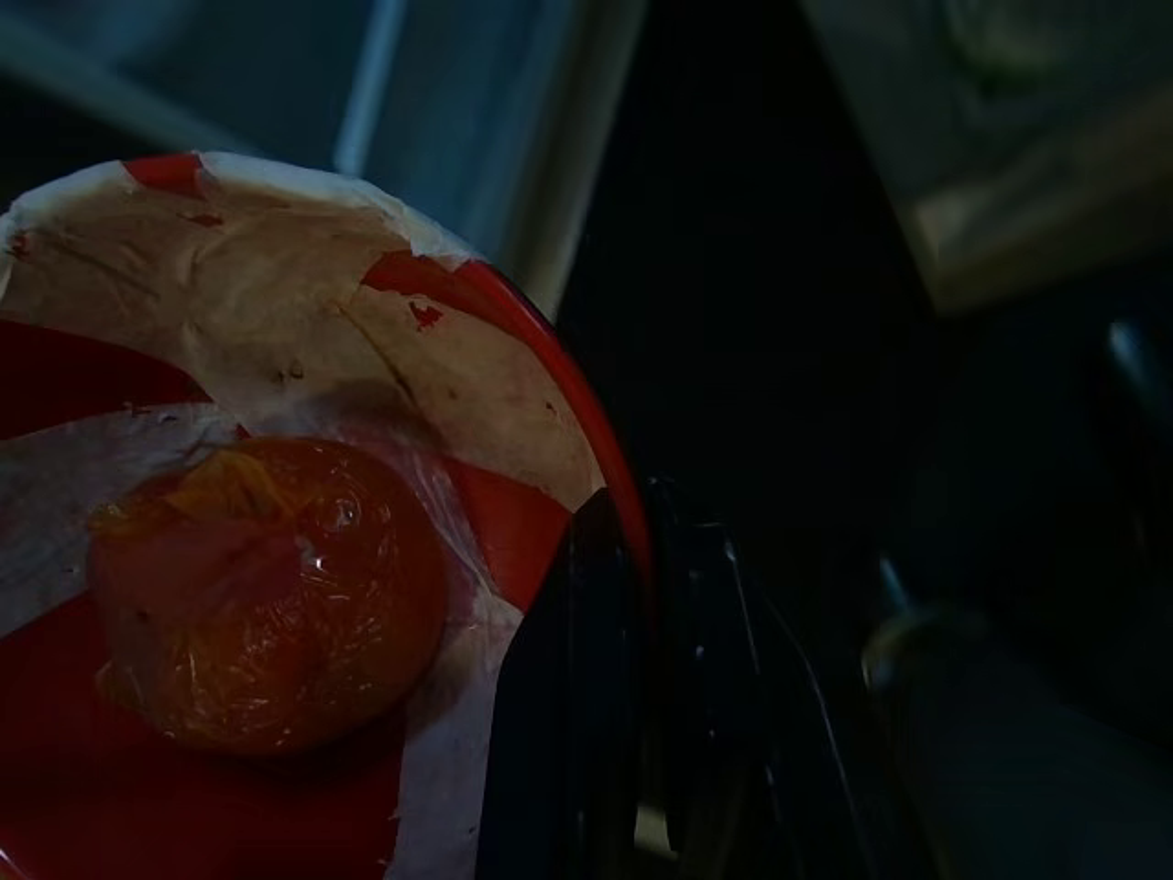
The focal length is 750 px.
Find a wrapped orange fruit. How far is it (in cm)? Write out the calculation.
Position in the image: (266, 587)
Opposite edges: (104, 629), (445, 562)
Apparent size = √((445 - 104)² + (629 - 562)²) = 348 px
Physical size ≈ 5.9 cm
Depth = focal length × physical size / apparent size = 750 × 5.9 / 348 = 12.7 cm
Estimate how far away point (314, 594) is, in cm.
12.0
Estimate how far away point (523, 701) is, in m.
0.07
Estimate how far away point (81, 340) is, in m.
0.12
